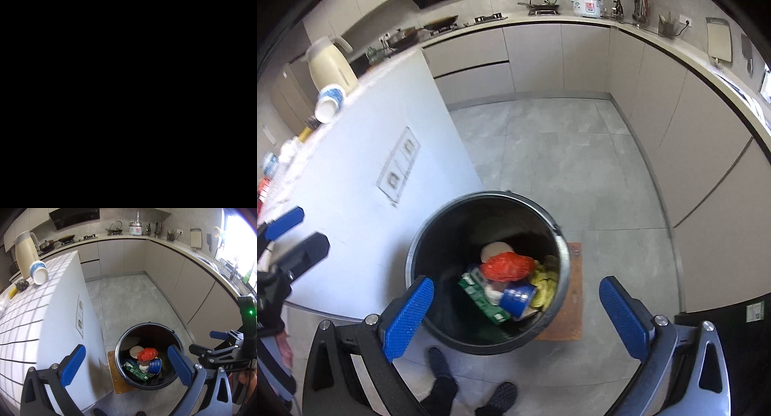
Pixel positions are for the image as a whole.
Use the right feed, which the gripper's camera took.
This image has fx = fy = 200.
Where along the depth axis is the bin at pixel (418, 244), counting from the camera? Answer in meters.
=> about 0.282 meters
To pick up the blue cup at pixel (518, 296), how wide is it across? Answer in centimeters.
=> about 5.2 centimeters
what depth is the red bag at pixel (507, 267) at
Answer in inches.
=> about 13.5 inches
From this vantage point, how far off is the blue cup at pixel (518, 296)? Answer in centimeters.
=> about 34.1 centimeters
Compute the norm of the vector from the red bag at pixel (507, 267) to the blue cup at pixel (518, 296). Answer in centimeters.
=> about 5.9 centimeters
